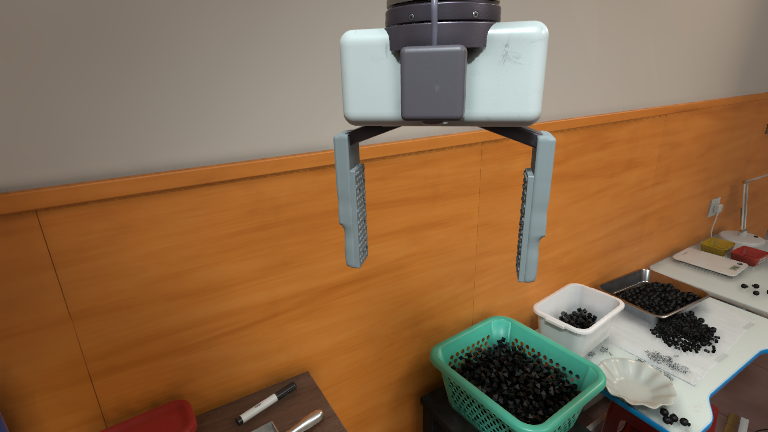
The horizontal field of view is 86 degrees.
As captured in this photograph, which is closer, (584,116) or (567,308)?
(584,116)

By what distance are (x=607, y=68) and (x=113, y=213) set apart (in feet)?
4.378

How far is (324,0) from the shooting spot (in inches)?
29.96

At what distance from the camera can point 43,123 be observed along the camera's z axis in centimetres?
60.1

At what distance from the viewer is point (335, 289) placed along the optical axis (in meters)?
0.937

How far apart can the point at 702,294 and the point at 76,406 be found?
179.7 centimetres

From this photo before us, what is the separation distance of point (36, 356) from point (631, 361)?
4.401ft

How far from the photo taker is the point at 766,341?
1.257 m

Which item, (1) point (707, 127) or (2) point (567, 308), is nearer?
(2) point (567, 308)

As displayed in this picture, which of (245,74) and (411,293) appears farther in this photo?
(411,293)

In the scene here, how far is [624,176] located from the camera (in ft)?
4.764

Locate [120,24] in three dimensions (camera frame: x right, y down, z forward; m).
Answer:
(-0.392, -0.285, 0.616)

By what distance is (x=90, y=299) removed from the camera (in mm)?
684

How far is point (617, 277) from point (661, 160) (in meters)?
0.471

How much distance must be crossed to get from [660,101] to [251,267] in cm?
148.7

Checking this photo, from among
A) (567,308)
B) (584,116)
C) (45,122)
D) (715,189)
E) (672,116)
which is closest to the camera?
(45,122)

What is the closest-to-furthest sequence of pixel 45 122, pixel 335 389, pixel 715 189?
pixel 45 122 < pixel 335 389 < pixel 715 189

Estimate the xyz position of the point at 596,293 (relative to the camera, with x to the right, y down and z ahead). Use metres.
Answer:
(0.677, 0.247, 1.317)

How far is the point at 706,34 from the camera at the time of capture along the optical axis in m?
1.502

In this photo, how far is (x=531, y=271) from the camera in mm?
259

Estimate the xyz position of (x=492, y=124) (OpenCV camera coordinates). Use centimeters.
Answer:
(5.9, -5.0, 22.6)

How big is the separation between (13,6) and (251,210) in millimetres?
431

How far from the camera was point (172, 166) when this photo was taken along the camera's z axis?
2.312 feet
